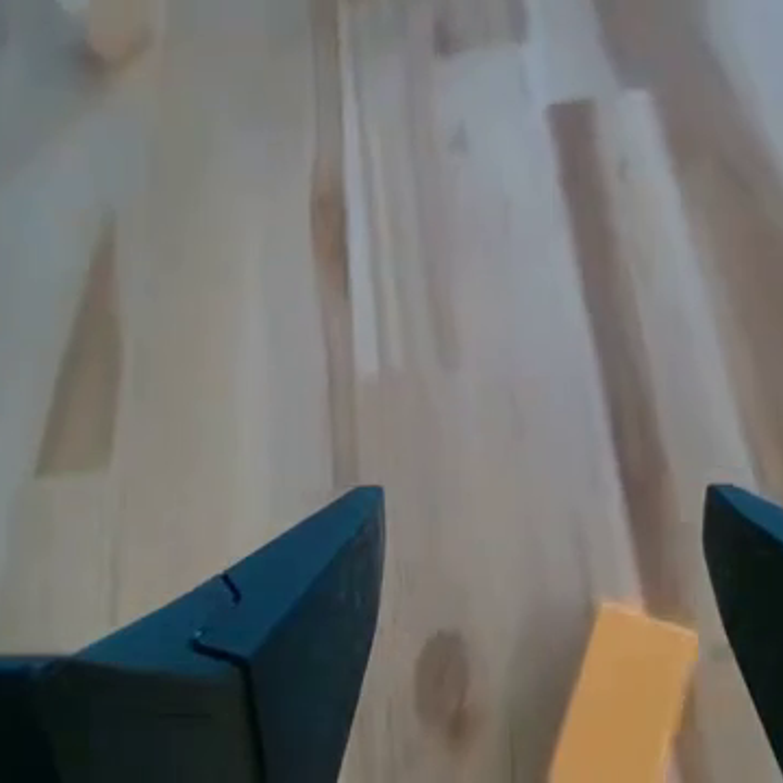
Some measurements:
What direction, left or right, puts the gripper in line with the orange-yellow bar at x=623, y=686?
The orange-yellow bar at x=623, y=686 is positioned to the gripper's right.
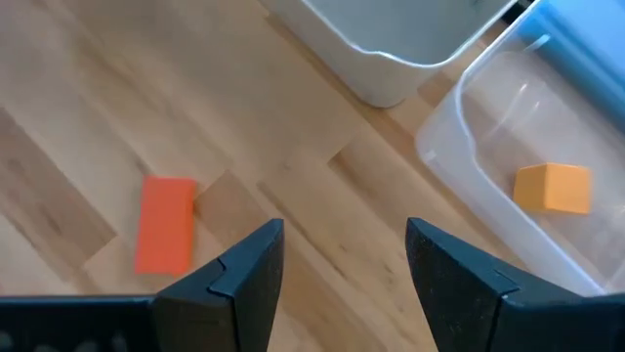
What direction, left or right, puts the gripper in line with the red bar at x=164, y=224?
The red bar at x=164, y=224 is positioned to the gripper's left.
